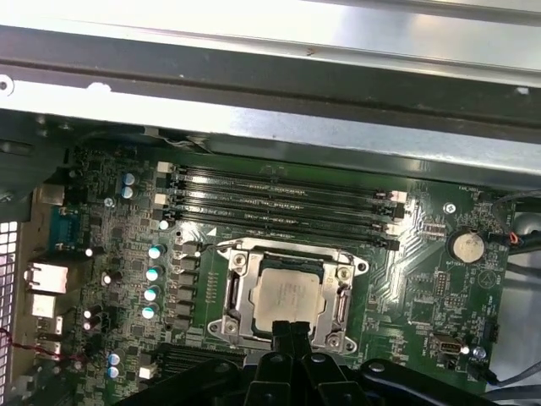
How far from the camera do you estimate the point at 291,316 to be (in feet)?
0.72

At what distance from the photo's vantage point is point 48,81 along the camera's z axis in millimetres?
77

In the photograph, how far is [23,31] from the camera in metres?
0.08

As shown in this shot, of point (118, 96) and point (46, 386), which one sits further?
point (46, 386)

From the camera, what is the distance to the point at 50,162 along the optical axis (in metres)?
0.18

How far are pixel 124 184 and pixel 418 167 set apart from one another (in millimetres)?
190

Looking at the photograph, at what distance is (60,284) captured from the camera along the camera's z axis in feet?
0.67

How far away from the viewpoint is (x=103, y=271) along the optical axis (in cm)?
23.1

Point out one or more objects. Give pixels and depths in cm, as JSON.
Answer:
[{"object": "cpu cover", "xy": [239, 292], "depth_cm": 22.2}, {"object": "round coin battery", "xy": [466, 246], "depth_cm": 21.7}]

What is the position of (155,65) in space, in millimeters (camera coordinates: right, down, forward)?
(-25, -32, 75)

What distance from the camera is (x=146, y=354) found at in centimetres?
21.6

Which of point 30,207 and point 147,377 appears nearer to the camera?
point 30,207

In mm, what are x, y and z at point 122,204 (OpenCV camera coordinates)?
(-100, -2, 229)

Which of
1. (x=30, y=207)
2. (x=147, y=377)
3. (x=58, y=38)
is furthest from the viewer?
(x=147, y=377)

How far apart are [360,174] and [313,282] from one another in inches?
3.05

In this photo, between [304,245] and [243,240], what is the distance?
0.04 meters

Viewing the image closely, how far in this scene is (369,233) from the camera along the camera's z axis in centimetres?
22.1

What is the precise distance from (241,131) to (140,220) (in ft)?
0.57
